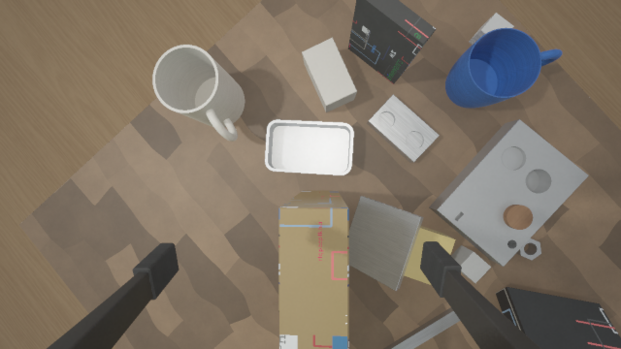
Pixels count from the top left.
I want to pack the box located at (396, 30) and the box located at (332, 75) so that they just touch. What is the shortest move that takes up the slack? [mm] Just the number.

22

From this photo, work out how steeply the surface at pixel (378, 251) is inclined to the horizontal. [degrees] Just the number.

32

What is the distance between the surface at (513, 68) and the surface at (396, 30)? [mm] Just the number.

176

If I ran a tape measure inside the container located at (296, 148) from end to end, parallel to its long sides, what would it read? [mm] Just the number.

109

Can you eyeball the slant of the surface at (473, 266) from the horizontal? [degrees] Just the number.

0

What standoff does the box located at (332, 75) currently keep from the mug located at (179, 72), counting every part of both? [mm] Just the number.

98

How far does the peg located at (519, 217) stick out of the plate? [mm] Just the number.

6

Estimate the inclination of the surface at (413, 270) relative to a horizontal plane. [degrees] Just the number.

0

